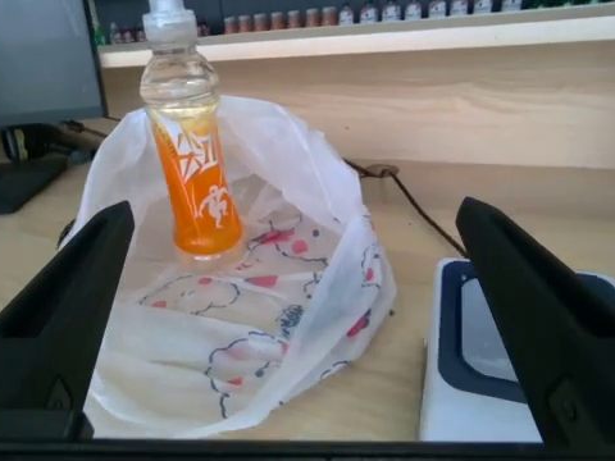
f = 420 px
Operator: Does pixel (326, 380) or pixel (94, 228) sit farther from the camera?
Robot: Pixel (326, 380)
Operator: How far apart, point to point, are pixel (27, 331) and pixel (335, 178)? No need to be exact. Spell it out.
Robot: Thirty-four centimetres
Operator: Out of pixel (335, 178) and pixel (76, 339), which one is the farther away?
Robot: Pixel (335, 178)
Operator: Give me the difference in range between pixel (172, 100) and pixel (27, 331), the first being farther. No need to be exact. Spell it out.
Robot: Twenty-six centimetres
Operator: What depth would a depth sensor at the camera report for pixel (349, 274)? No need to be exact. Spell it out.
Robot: Thirty-four centimetres
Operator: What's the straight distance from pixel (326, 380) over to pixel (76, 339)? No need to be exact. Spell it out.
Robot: Twenty-three centimetres
